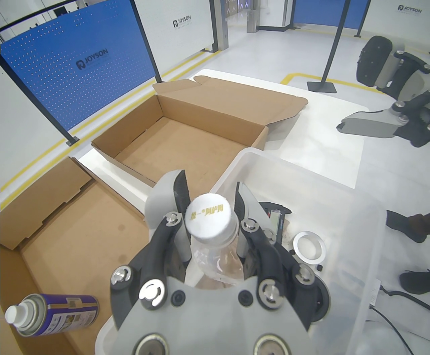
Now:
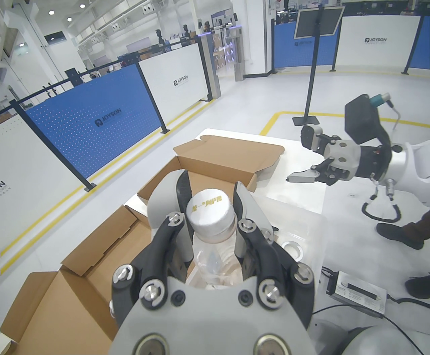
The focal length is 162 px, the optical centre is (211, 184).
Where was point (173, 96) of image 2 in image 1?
[172, 40]
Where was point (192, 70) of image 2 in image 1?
[197, 10]
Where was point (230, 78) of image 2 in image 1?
[242, 28]
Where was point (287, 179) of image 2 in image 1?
[340, 124]
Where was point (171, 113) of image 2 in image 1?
[168, 62]
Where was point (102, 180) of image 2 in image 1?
[86, 133]
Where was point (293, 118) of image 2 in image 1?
[308, 82]
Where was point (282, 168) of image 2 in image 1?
[302, 127]
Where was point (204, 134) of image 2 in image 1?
[200, 75]
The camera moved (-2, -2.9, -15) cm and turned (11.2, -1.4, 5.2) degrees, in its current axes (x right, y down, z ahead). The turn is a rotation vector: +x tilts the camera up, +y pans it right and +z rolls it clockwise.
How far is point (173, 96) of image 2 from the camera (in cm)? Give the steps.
In image 1: (172, 40)
Lens distortion: too large to triangulate
Depth ≈ 282.3 cm
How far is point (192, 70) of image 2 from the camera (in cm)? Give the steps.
In image 1: (197, 10)
Lens distortion: too large to triangulate
Depth ≈ 297.9 cm
